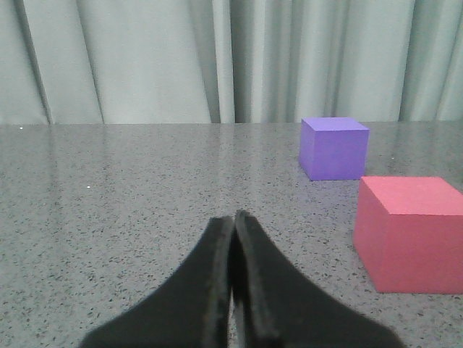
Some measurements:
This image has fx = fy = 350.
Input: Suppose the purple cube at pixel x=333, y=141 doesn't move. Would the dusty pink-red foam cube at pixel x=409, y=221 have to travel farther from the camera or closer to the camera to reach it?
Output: farther
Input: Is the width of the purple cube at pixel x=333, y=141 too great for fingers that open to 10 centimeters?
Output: nope
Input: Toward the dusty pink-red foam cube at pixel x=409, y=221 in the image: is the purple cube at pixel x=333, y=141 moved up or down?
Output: down
